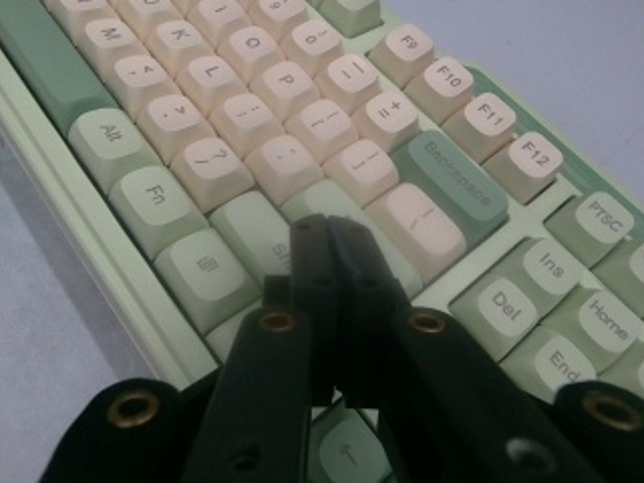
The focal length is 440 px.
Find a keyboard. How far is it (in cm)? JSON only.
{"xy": [208, 119], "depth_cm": 13.2}
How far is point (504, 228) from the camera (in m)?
0.132
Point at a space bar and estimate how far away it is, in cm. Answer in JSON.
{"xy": [61, 81], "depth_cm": 12.4}
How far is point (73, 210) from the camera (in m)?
0.115
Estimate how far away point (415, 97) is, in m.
0.147
